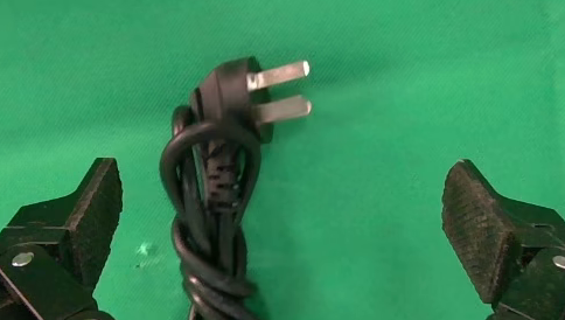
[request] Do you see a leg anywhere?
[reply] no
[request] Does the photo show a pronged plug?
[reply] yes
